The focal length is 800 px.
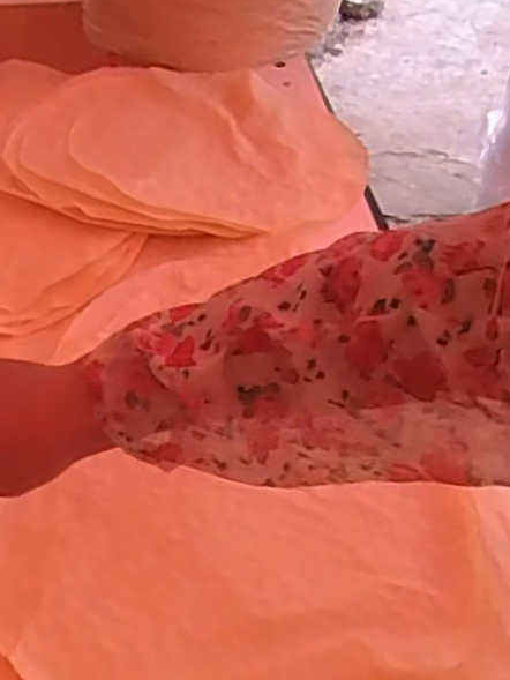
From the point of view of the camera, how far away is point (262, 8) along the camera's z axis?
43.02 inches

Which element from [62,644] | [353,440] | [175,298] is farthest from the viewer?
[175,298]

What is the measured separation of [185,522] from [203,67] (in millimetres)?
784

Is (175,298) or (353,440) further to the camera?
(175,298)

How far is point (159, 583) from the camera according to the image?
1.787ft

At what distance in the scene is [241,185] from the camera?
35.92 inches

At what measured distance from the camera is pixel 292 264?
1.335ft

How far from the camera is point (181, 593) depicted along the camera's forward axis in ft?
1.777

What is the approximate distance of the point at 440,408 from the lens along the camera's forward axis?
14.82 inches

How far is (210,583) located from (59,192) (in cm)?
46.1

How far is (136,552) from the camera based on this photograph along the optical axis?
1.825 feet

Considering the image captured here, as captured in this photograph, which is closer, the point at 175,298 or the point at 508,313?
the point at 508,313

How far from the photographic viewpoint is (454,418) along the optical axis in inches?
14.87

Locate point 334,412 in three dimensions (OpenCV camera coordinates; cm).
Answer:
(3.6, 3.5, 39.1)

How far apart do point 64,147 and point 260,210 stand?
0.840 ft

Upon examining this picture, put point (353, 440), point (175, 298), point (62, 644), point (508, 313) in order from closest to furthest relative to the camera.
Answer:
point (508, 313) < point (353, 440) < point (62, 644) < point (175, 298)

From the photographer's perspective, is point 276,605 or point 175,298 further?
point 175,298

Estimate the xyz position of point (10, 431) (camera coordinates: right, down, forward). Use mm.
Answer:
(-136, 51, 430)

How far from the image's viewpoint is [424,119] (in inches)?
102.29

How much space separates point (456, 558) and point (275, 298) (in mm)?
293

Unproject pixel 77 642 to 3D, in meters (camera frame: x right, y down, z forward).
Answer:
(-0.115, 0.195, 0.505)

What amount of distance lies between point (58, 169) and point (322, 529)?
50.4 centimetres

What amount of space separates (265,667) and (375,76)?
100.80 inches
